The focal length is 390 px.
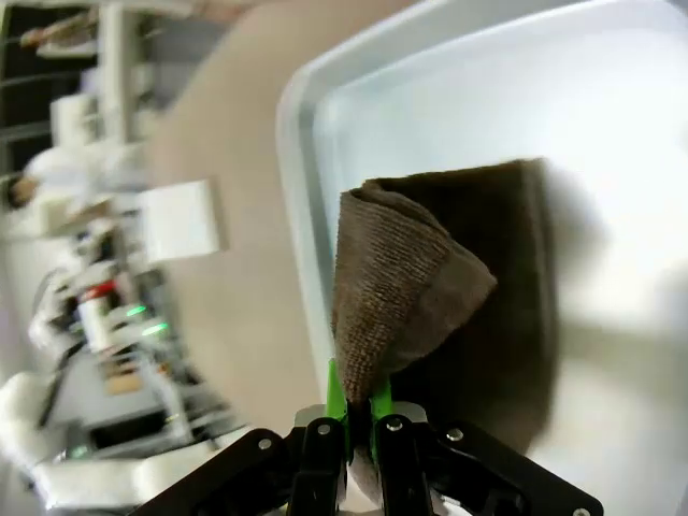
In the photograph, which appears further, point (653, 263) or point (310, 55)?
point (310, 55)

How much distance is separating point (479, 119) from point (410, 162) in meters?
0.057

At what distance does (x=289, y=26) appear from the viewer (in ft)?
0.996

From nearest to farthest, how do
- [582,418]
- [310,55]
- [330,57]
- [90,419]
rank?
[582,418] < [330,57] < [310,55] < [90,419]

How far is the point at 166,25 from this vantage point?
123.34 inches

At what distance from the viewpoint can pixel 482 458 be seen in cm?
8.2

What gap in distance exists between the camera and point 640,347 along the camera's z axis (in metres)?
0.142

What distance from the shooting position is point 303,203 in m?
0.297

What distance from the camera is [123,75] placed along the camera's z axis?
1.370 metres

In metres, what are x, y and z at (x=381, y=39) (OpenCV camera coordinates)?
(0.022, -0.135, 0.206)

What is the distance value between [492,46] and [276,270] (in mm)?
314

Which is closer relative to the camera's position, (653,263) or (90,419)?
(653,263)

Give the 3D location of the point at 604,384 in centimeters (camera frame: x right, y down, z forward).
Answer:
(13.0, 5.9, 15.9)

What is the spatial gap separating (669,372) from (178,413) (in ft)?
8.090

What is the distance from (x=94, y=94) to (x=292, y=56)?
496.0 centimetres

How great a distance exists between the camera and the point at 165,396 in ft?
7.778

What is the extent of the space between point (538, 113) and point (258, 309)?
40.0cm

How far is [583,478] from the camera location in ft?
0.565

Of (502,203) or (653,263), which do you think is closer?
(653,263)

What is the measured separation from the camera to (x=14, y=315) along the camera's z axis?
3707 mm

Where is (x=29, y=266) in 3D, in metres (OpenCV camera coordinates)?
(-4.041, -0.005, 3.886)

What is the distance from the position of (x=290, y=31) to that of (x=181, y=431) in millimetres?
2504

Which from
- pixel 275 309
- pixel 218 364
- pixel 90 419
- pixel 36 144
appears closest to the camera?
pixel 275 309
